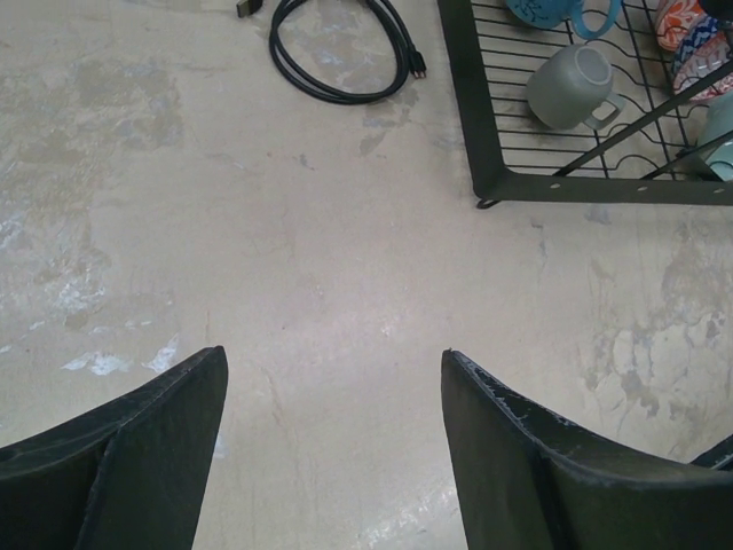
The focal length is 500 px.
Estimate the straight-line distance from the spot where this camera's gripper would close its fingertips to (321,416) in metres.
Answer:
0.231

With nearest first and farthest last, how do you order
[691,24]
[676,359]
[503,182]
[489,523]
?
[489,523] → [503,182] → [676,359] → [691,24]

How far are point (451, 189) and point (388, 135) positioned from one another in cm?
7.5

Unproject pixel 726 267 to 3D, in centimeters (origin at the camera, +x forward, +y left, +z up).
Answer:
(54.3, -39.3, 0.8)

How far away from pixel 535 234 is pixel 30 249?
415 millimetres

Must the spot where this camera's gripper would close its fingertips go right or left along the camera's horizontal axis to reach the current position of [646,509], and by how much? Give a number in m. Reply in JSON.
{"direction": "right", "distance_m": 0.037}

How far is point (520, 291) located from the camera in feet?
1.471

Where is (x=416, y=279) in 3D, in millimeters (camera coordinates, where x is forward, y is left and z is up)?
(418, -42, -3)

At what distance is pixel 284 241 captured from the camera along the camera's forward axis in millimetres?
390

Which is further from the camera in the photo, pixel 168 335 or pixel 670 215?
pixel 670 215

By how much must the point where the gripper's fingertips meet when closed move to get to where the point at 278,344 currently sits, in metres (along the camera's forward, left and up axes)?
(0.220, 0.055, -0.027)

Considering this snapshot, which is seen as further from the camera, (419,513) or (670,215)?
(670,215)

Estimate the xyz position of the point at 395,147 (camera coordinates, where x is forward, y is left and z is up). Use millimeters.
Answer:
(447, -26, 115)

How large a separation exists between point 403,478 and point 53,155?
35.1 centimetres

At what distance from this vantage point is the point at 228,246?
0.375 metres

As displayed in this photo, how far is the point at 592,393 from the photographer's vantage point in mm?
445

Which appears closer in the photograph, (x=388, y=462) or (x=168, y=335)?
(x=168, y=335)

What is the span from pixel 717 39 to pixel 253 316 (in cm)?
53.7

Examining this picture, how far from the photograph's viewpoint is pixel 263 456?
34.4cm

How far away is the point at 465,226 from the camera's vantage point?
448 millimetres

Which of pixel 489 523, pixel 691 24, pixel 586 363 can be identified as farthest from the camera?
pixel 691 24

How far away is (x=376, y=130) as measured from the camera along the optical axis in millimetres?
446

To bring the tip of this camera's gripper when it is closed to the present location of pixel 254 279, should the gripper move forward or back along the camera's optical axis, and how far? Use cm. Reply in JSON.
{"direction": "forward", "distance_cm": 22.6}

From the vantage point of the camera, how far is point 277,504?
0.339 m

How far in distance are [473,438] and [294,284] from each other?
0.952 feet

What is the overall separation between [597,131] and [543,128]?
0.054m

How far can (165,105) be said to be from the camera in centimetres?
38.9
